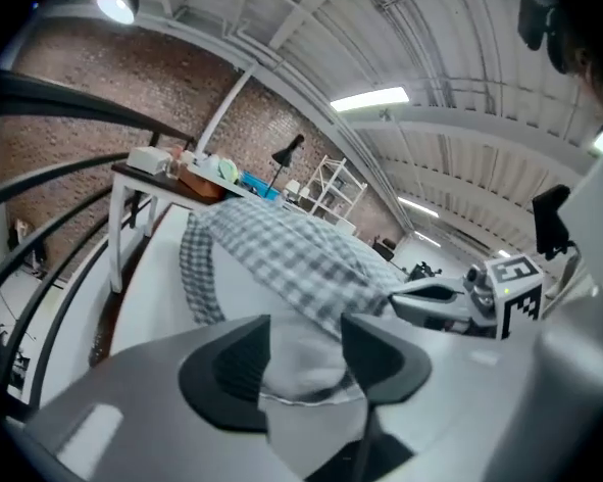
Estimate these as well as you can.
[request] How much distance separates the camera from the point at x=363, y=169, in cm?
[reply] approximately 370.5 centimeters
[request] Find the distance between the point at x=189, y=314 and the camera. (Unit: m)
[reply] approximately 0.173 meters
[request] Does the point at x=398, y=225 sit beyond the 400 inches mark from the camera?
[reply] no
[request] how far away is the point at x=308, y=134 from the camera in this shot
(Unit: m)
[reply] approximately 2.713 meters
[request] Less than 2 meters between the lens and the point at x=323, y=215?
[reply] no
